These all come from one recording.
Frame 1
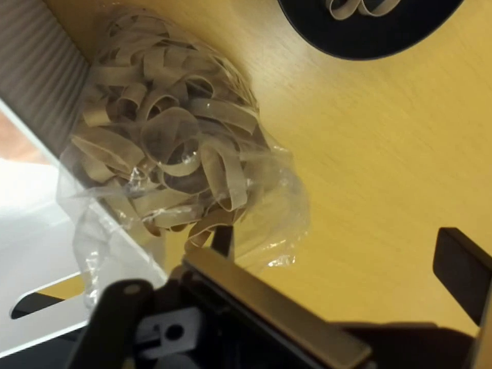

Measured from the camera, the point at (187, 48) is 11.3 in away.
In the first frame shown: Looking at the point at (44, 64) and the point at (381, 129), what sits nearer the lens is the point at (44, 64).
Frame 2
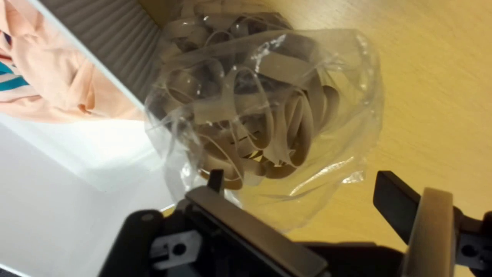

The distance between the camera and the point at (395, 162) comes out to 18.4 in.
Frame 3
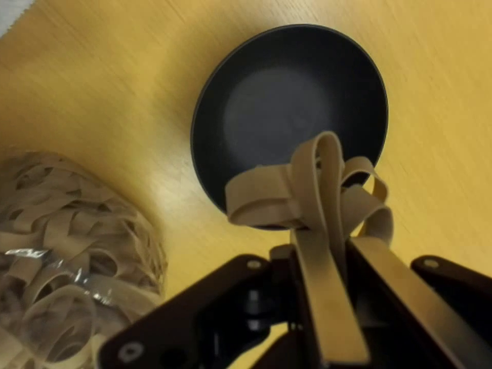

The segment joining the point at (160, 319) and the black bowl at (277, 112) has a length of 11.4 in.
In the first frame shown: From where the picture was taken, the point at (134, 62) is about 10.2 in away.
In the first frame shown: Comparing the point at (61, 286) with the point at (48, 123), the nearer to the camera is the point at (48, 123).
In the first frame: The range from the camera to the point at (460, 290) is 5.4 in.
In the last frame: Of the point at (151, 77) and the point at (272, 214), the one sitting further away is the point at (151, 77).
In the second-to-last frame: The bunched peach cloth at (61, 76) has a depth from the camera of 12.0 in.
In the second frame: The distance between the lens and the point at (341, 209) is 21.5 in.
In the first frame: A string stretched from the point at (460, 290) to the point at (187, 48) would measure 9.5 in.
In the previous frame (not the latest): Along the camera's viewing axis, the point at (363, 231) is 23.3 in out.
